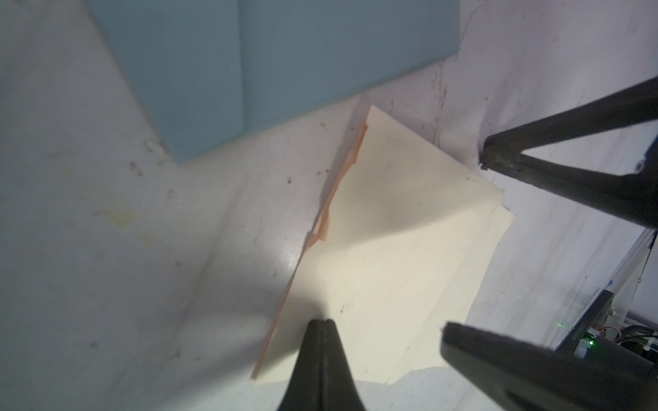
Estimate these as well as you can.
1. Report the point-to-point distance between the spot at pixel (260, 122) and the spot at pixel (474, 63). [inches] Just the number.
3.8
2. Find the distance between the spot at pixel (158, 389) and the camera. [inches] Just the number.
2.9
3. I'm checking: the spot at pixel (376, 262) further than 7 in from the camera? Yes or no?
no
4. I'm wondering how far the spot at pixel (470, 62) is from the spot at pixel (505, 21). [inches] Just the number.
1.1
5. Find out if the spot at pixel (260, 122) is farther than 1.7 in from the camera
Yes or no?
yes
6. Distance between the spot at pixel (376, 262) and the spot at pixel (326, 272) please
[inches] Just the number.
1.0
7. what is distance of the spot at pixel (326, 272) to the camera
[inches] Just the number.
3.6
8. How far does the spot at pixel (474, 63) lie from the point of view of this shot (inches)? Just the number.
4.0
